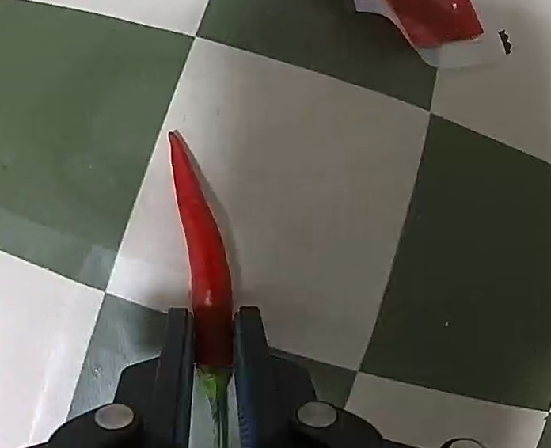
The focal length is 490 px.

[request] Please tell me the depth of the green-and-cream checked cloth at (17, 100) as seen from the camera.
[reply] 5.5 in
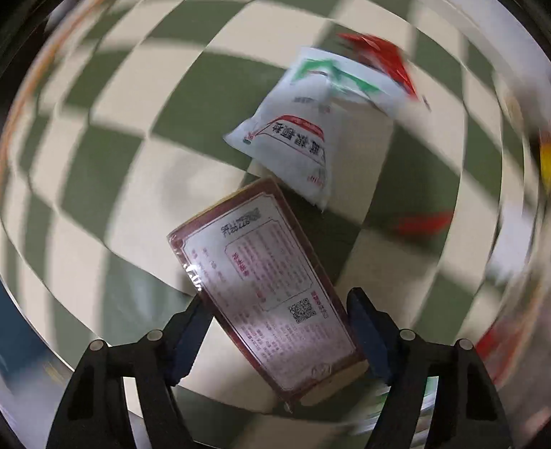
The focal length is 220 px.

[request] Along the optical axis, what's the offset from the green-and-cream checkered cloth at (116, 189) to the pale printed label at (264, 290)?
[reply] -1.0 in
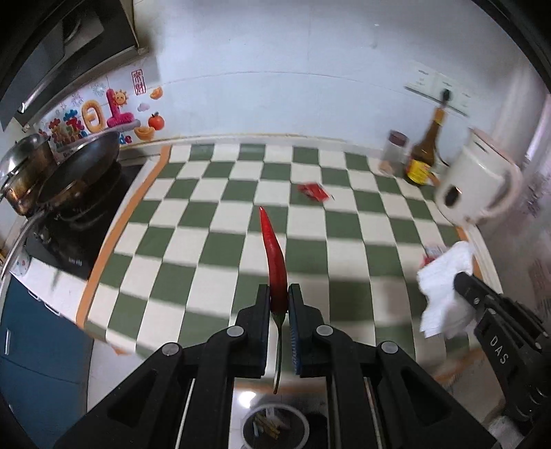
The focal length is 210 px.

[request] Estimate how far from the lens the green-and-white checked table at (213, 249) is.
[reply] 14.5 in
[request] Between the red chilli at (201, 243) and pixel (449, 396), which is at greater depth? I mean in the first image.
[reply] pixel (449, 396)
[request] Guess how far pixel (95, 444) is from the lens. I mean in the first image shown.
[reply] 2.7 in
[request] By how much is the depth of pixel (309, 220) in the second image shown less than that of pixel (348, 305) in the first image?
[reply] 1.3 in
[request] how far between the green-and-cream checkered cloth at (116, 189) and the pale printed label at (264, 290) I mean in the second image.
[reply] 4.3 in
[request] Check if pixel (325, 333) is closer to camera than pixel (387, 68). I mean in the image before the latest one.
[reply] yes
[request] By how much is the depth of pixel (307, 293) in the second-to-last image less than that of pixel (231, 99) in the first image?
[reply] 2.4 in
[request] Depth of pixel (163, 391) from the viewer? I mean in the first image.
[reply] 3.5 in
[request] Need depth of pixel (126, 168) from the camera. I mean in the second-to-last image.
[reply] 4.3 in
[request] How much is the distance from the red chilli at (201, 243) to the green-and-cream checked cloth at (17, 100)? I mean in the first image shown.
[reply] 3.1 in
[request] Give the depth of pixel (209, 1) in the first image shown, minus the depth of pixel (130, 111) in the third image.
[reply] -12.4 in
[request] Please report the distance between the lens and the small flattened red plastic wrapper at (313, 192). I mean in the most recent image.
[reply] 18.2 in
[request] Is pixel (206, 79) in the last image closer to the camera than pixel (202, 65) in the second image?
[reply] no
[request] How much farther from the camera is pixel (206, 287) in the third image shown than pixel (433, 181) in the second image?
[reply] 7.9 in
